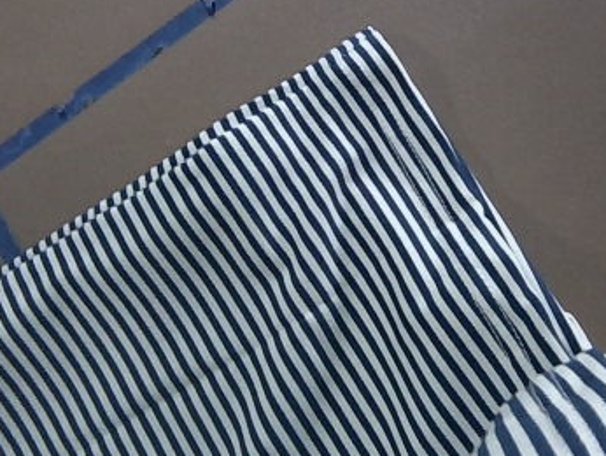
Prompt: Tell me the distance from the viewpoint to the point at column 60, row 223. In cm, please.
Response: 34.4

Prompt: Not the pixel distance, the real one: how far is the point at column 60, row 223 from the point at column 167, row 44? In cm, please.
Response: 8.7

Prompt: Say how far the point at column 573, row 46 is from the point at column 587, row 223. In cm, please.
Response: 7.0

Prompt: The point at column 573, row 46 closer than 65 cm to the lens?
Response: yes

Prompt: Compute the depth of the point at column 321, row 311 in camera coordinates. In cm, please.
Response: 30.4

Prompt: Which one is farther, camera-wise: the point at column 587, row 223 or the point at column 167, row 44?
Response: point at column 167, row 44

